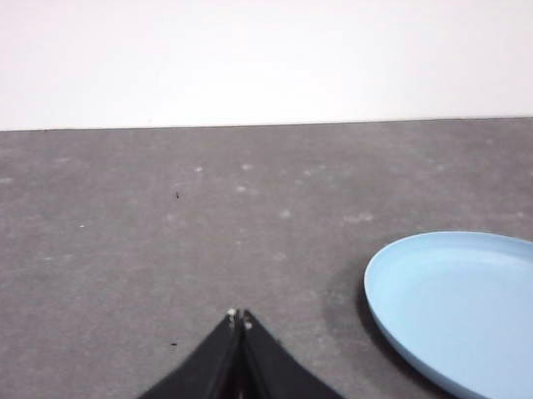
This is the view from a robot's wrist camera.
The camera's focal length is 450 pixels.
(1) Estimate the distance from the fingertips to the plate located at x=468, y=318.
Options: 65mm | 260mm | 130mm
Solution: 260mm
